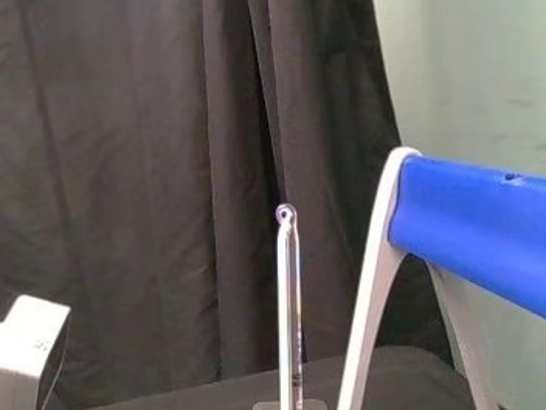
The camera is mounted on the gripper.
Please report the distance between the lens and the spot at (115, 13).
112.1 cm

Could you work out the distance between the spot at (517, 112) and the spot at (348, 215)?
30.2 cm

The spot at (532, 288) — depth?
32.3 cm

